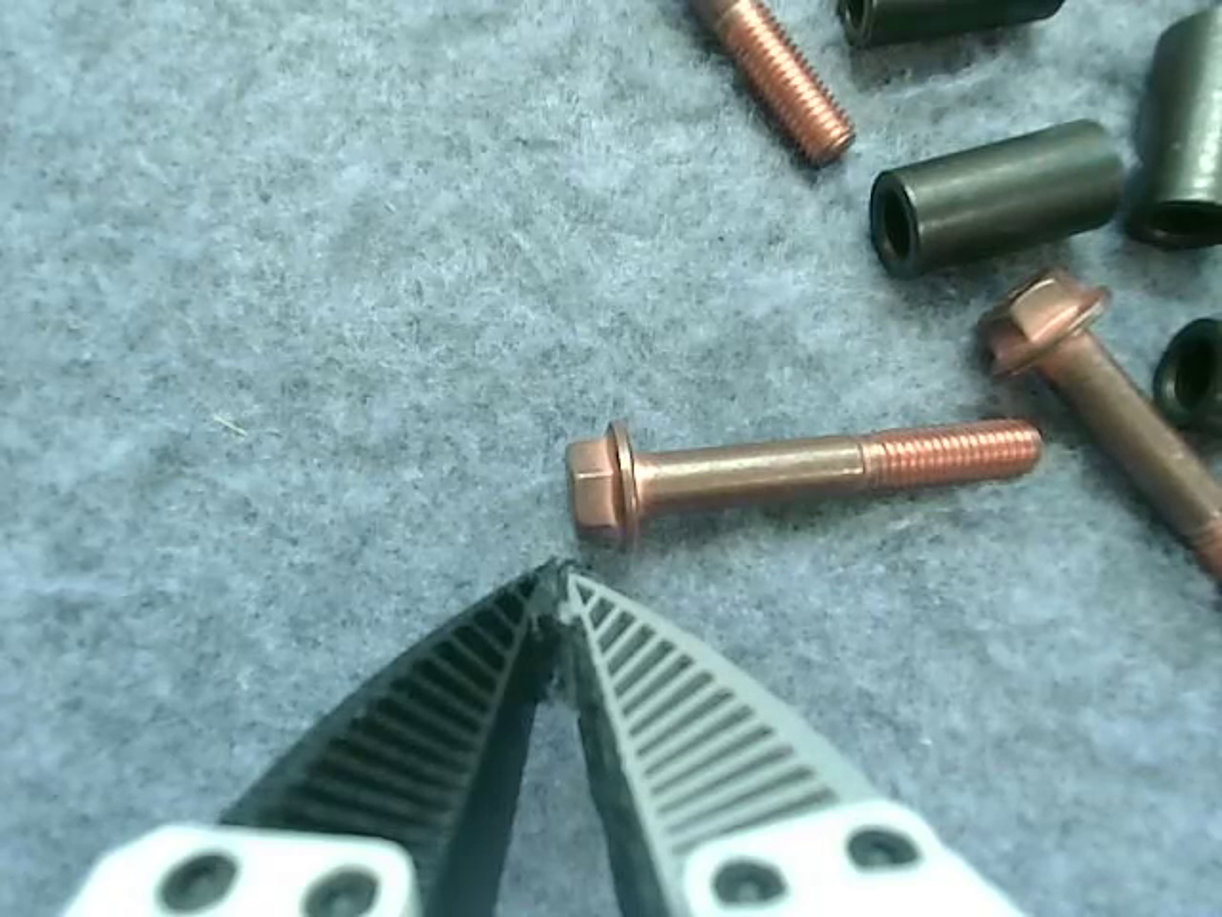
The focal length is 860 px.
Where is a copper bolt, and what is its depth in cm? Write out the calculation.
Position in the image: (800, 463)
Endpoints: (570, 480), (1007, 478)
Size in the image = √((1007 - 570)² + (480 - 478)²) = 437 px
Real size ≈ 7.1 cm
Distance = focal length · real size / size in the image = 860 · 7.1 / 437 = 14.0 cm
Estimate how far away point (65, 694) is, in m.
0.138
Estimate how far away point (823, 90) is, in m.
0.143
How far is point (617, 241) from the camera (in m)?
0.146
